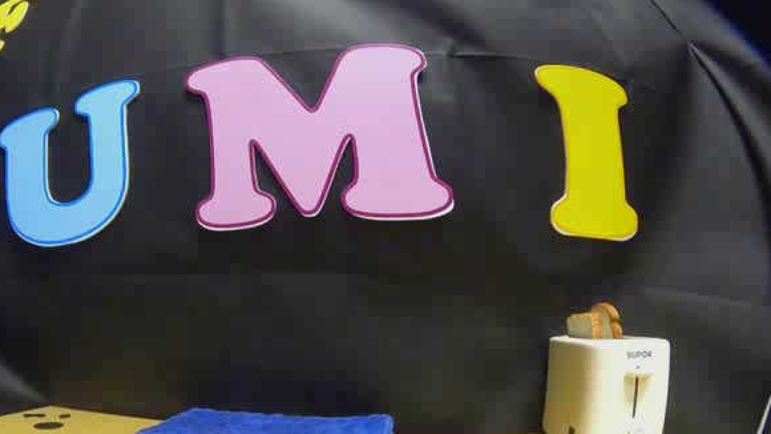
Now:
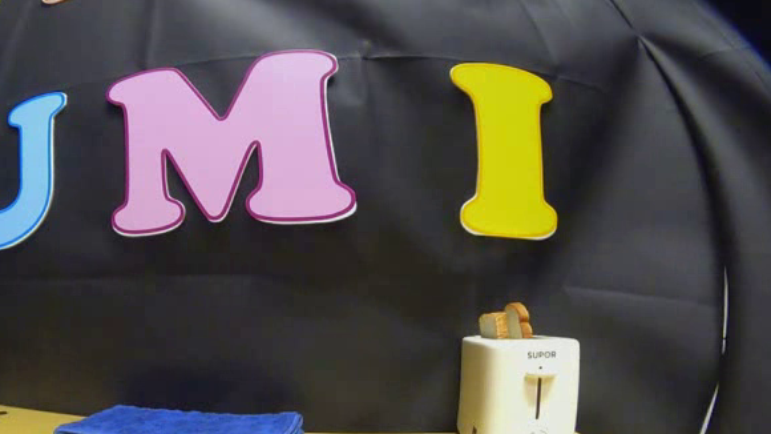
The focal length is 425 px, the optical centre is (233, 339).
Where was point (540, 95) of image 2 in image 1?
[617, 98]
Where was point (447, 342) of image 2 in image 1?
[534, 343]
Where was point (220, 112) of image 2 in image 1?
[309, 103]
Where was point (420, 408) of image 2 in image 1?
[507, 409]
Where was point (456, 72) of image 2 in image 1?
[540, 73]
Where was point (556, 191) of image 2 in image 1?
[635, 193]
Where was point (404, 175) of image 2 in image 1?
[497, 174]
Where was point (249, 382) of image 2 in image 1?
[339, 383]
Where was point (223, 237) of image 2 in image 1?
[315, 233]
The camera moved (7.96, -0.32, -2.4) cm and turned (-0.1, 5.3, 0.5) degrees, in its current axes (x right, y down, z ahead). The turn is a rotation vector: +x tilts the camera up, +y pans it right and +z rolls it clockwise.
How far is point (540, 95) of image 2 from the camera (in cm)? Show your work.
In image 1: (617, 98)
Lens distortion: too large to triangulate
Depth by eye ≈ 39.8 cm
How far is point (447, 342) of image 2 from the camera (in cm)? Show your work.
In image 1: (534, 343)
Lens distortion: too large to triangulate
Depth by eye ≈ 56.8 cm
